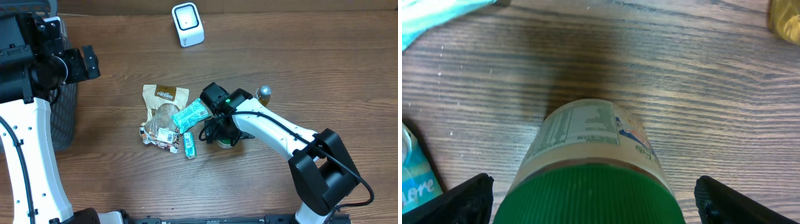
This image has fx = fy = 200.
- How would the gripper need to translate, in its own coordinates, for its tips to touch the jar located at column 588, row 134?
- 0.4 centimeters left, 3.0 centimeters up and 0.4 centimeters back
